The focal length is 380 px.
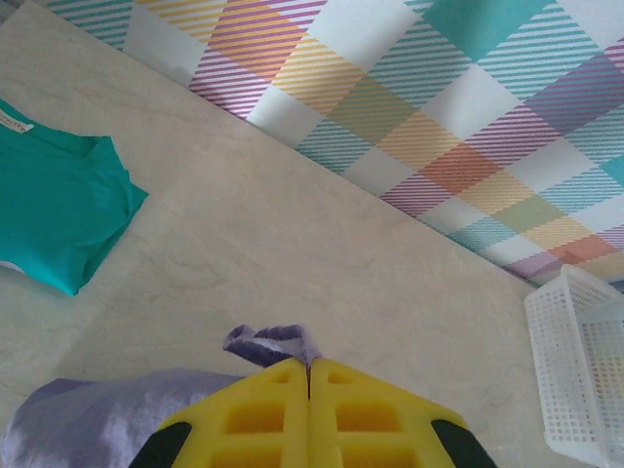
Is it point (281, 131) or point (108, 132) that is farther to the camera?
point (281, 131)

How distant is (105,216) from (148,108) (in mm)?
182

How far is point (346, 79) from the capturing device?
0.47 metres

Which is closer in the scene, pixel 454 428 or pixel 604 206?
pixel 454 428

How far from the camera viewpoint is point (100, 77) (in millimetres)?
451

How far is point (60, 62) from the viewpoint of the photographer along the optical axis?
431 mm

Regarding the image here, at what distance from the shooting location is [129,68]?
18.72 inches

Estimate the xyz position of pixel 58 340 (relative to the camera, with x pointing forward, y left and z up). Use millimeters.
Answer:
(338, 221, -94)

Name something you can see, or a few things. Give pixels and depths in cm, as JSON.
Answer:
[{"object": "teal folded garment", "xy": [54, 210], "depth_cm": 33.2}]

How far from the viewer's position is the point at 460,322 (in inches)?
25.37

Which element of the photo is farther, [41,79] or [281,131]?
[281,131]

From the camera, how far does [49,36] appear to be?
0.43 meters

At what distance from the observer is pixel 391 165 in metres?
0.59

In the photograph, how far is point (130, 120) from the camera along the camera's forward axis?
0.45 meters

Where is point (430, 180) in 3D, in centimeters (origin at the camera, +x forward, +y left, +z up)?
(61.0, -19.8, 8.7)

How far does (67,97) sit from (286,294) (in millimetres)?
337

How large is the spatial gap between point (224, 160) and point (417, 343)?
386 millimetres

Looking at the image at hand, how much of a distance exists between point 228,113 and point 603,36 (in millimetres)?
438
